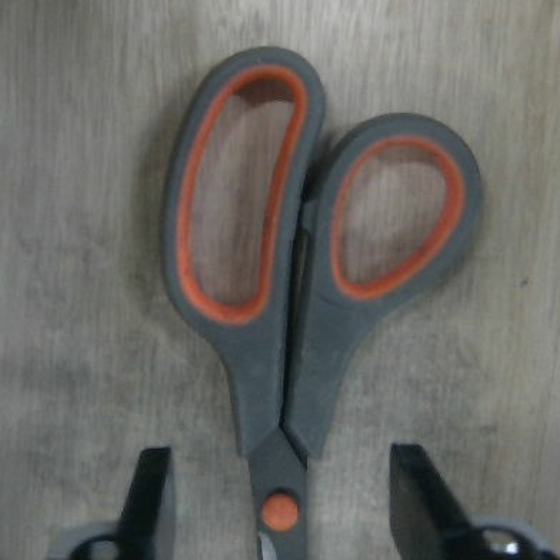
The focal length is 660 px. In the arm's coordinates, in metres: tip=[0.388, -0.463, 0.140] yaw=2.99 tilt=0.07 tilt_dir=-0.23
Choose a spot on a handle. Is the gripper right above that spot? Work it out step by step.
Handle: pixel (246, 332)
Spot straight below the gripper: (281, 454)
Error right in the picture: about -0.008 m
Error up in the picture: about 0.034 m
Picture right, in the arm's axes = (cos(yaw), sin(yaw)) = (cos(2.99), sin(2.99)) = (-0.989, 0.151)
Picture up, in the arm's axes = (-sin(yaw), cos(yaw)) = (-0.151, -0.989)
Move = error right * picture right + error up * picture up = -0.008 * (-0.989, 0.151) + 0.034 * (-0.151, -0.989) = (0.003, -0.035) m
Goal = tip + move = (0.388, -0.463) + (0.003, -0.035) = (0.391, -0.498) m
Length of the move = sqrt(0.003^2 + (-0.035)^2) = 0.035 m
Lined up (within 0.02 m)? 0.035 >= 0.02, so no
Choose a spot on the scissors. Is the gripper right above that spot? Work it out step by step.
Scissors: pixel (283, 360)
Spot straight below the gripper: (281, 454)
Error right in the picture: about 0.001 m
Error up in the picture: about 0.026 m
Picture right, in the arm's axes = (cos(yaw), sin(yaw)) = (cos(2.99), sin(2.99)) = (-0.989, 0.151)
Picture up, in the arm's axes = (-sin(yaw), cos(yaw)) = (-0.151, -0.989)
Move = error right * picture right + error up * picture up = 0.001 * (-0.989, 0.151) + 0.026 * (-0.151, -0.989) = (-0.005, -0.026) m
Goal = tip + move = (0.388, -0.463) + (-0.005, -0.026) = (0.383, -0.489) m
Length of the move = sqrt((-0.005)^2 + (-0.026)^2) = 0.026 m
Lined up (within 0.02 m)? 0.026 >= 0.02, so no
